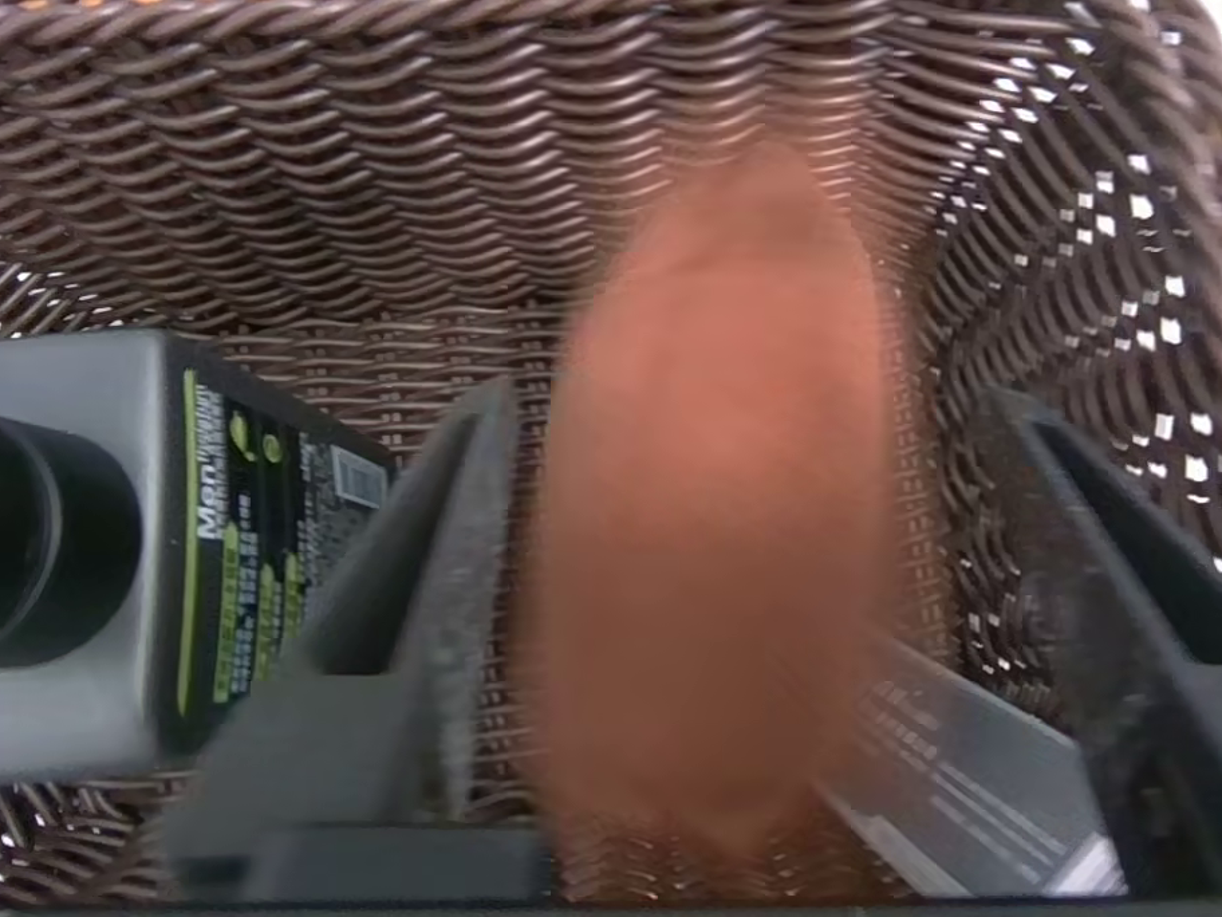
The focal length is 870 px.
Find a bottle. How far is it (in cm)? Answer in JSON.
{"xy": [42, 555], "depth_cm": 10.4}
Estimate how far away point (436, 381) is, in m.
0.237
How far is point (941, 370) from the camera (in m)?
0.225
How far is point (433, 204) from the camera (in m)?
0.203
